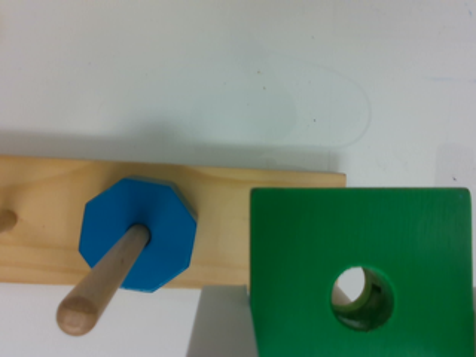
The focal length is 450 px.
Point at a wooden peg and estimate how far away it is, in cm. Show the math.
Pixel: (100, 286)
Edge pixels: (91, 270), (117, 288)
Size in the image = sqrt((117 - 91)^2 + (288 - 270)^2) = 32 px
True size ≈ 1.3 cm
Distance = focal length * true size / size in the image = 450 * 1.3 / 32 = 18.3 cm
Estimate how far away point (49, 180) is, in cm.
31.0
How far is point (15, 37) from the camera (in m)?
0.320
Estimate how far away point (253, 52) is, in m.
0.327
